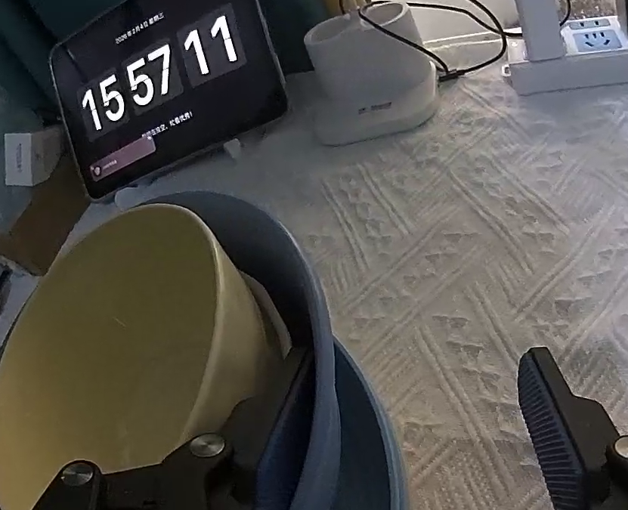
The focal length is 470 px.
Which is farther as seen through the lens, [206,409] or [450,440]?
[450,440]

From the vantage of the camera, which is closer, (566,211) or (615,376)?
(615,376)

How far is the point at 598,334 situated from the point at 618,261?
0.139 feet

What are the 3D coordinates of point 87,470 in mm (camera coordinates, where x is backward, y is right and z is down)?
(-78, -47, 42)

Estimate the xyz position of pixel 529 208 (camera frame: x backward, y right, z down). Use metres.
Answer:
(-0.233, 0.116, -0.025)

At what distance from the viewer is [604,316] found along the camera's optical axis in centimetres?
17.4

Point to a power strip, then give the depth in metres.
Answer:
(607, 43), 0.259 metres

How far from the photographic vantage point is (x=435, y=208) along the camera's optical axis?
0.872 feet

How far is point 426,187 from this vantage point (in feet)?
0.922

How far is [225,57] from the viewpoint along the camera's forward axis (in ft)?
1.267

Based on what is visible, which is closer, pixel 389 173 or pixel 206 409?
pixel 206 409

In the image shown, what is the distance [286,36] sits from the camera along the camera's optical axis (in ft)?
1.314

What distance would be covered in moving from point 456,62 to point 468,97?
4.9 cm

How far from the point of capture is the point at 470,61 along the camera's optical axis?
34.7 cm

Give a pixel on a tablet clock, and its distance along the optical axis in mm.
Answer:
[168,73], 402 mm

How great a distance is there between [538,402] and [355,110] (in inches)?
11.87

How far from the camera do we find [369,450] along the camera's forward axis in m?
0.148

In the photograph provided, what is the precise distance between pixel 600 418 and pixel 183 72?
42.1 centimetres

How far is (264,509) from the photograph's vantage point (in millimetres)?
77

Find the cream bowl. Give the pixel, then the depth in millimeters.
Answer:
(123, 338), 176 millimeters
